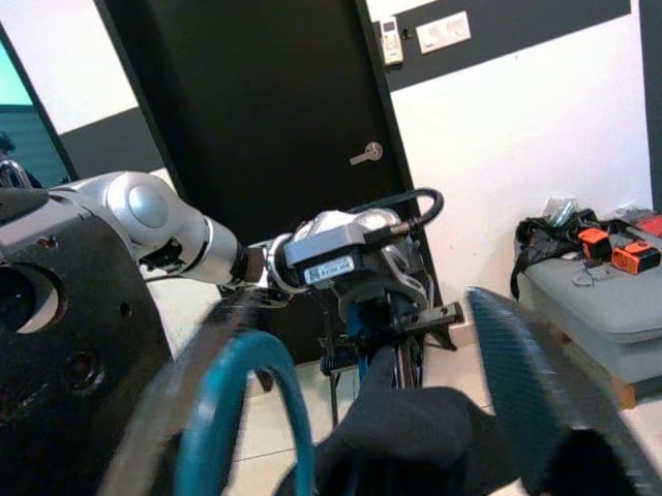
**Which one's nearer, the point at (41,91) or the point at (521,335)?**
I'd say the point at (521,335).

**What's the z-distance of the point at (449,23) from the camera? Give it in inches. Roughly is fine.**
It's roughly 44 inches from the lens.

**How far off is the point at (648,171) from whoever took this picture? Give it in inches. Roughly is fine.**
That's 47 inches.

